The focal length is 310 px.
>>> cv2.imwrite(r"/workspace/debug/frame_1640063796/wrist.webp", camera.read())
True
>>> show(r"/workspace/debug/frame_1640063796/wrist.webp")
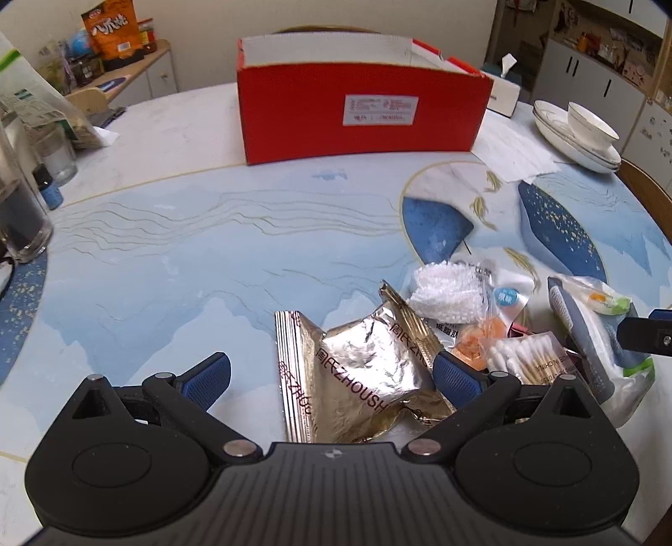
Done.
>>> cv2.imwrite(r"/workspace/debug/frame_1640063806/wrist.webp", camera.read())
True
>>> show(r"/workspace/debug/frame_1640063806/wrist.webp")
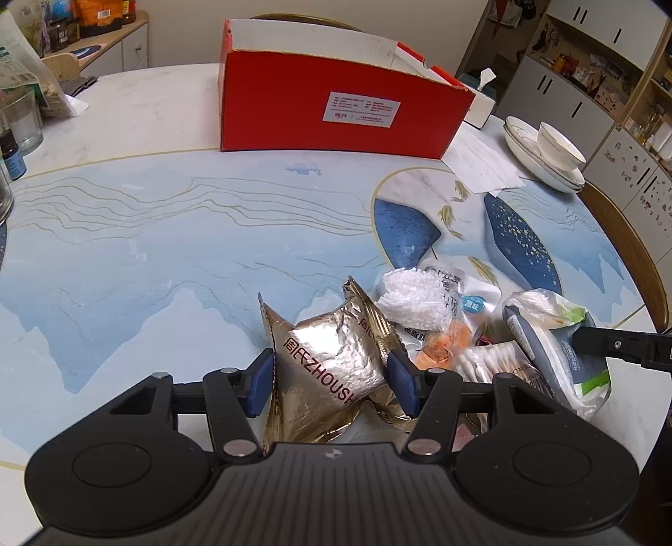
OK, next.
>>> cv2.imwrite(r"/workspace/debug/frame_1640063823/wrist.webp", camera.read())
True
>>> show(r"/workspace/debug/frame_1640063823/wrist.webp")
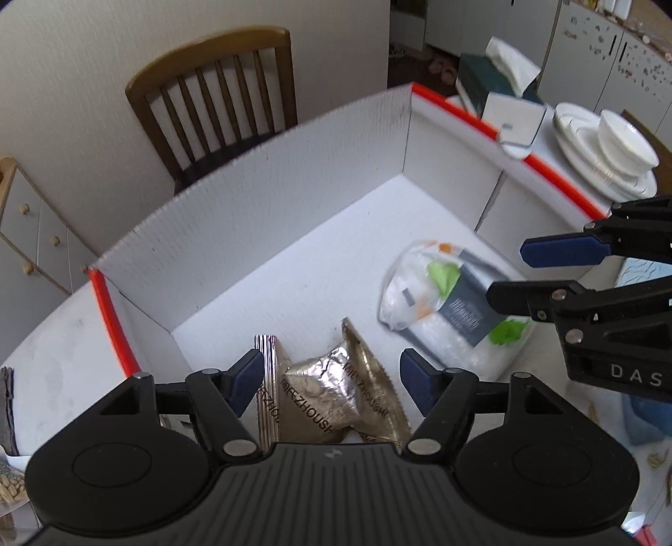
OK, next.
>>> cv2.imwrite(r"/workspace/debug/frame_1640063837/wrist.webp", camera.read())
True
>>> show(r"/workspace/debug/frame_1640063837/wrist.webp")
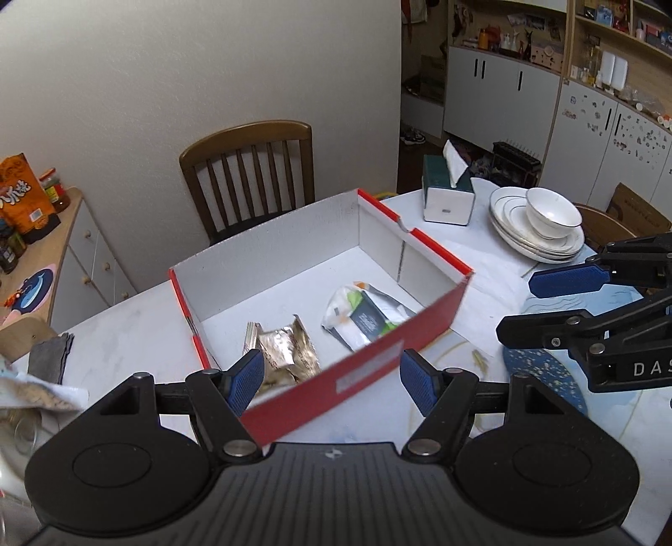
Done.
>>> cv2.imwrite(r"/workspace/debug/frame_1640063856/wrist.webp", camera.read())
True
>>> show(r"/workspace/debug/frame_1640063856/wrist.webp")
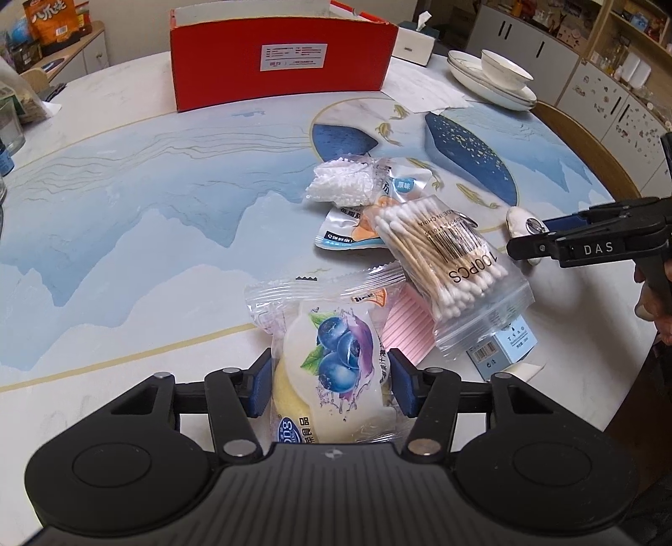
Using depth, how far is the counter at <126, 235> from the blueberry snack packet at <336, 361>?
19.1 cm
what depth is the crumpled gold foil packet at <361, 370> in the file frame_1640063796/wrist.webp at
14.4 cm
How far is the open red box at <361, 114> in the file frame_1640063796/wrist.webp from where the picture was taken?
28.7 cm
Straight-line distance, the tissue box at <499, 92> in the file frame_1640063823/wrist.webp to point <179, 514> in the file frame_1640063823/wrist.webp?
43.0 cm
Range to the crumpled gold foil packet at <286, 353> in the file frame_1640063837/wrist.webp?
33.2 cm
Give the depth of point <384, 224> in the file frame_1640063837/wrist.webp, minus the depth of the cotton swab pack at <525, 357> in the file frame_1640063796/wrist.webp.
27.9 cm
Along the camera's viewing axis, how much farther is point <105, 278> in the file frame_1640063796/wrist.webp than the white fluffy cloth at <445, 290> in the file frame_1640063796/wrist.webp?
2.8 cm
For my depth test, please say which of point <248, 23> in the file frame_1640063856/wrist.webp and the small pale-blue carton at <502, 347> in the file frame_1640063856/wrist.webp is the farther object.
point <248, 23> in the file frame_1640063856/wrist.webp
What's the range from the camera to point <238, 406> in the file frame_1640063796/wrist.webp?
16.7 cm
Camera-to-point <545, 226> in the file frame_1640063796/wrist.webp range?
28.2 cm
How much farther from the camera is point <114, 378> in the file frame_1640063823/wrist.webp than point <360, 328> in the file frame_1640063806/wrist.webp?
7.0 cm
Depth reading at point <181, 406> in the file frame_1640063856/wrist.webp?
8.4 cm
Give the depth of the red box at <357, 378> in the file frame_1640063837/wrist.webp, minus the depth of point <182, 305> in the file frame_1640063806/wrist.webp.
11.1 cm
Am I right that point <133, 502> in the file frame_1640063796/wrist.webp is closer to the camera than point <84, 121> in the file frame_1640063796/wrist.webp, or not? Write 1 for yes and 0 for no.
1
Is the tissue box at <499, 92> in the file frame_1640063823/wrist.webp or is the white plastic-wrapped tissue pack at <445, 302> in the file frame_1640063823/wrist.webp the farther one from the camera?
the tissue box
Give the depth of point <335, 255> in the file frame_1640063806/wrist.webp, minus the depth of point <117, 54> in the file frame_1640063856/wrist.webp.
-48.8 cm
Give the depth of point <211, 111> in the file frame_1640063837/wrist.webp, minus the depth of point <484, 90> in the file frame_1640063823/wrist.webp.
56.2 cm
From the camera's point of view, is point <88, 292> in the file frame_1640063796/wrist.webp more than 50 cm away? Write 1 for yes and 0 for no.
0
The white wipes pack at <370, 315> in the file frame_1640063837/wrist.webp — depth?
36.2 cm
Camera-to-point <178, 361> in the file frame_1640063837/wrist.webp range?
37.3 cm
